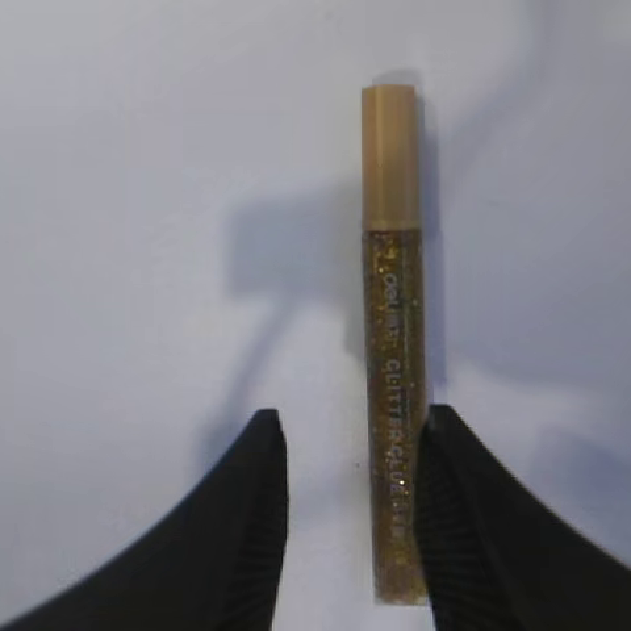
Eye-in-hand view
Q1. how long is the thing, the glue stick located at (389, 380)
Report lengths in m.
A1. approximately 0.13 m

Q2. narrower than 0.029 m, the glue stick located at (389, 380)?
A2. yes

